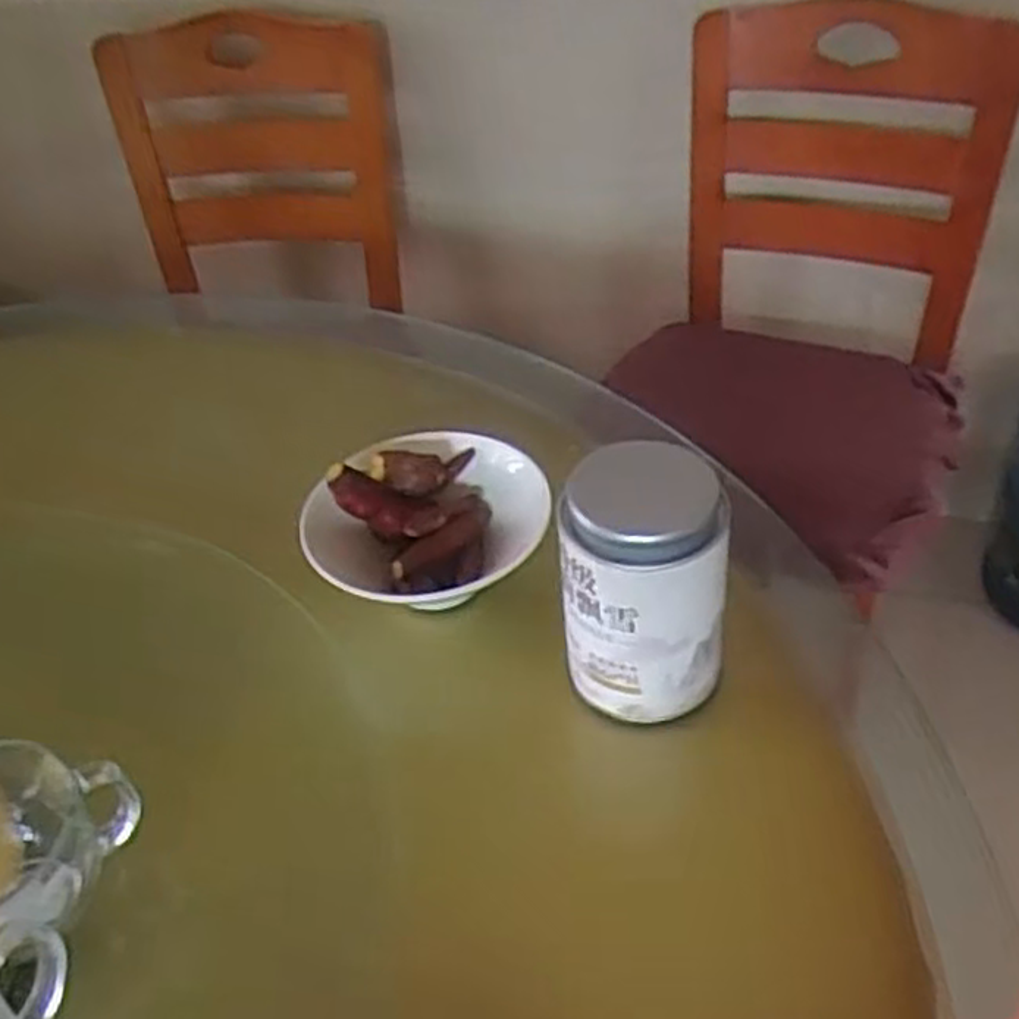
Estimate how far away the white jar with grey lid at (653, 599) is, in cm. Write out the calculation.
Edges: (642, 440), (642, 725)
True size ≈ 18.1 cm
Size in the image = 725 − 440 = 285 px
Focal length ≈ 1040 px
Distance from the camera = focal length × true size / size in the image = 1040 × 18.1 / 285 = 66.0 cm
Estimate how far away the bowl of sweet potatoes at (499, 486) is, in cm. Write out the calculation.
Edges: (298, 520), (550, 520)
True size ≈ 18.7 cm
Size in the image = 550 − 298 = 252 px
Distance from the camera = focal length × true size / size in the image = 1040 × 18.7 / 252 = 77.2 cm
